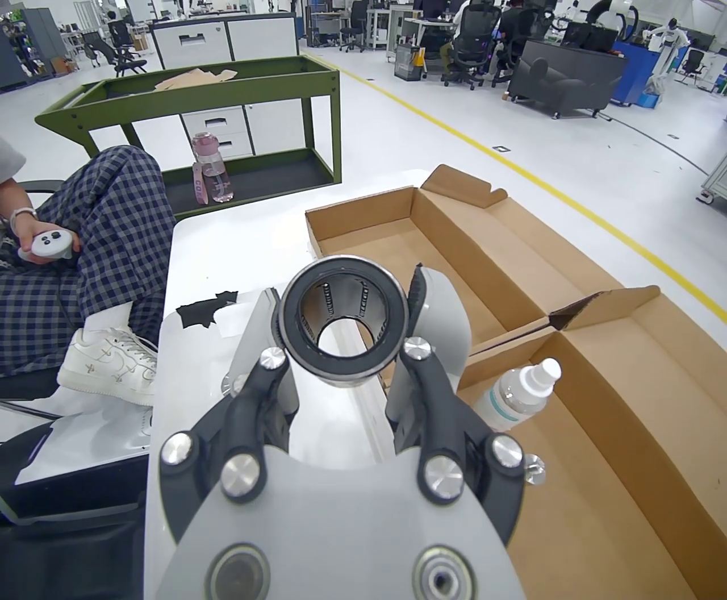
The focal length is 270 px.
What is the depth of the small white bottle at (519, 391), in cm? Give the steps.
Physical size ≈ 4.0 cm
Edges: (506, 371), (535, 414)
Apparent size = √((535 - 506)² + (414 - 371)²) = 52 px
Depth = focal length × physical size / apparent size = 270 × 4.0 / 52 = 20.8 cm
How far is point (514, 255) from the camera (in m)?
0.41
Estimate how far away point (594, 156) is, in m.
2.21
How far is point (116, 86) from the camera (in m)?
0.78
